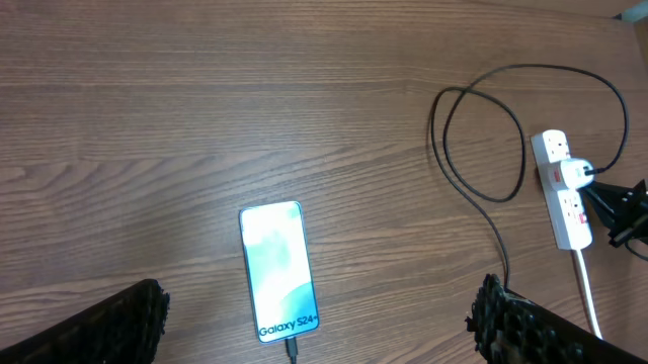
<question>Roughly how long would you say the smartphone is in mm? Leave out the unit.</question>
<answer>159</answer>
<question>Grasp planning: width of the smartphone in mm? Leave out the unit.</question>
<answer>73</answer>
